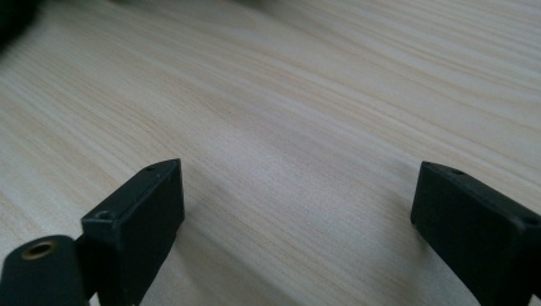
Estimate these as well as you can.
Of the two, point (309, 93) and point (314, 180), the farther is point (309, 93).
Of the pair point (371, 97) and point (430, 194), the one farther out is point (371, 97).
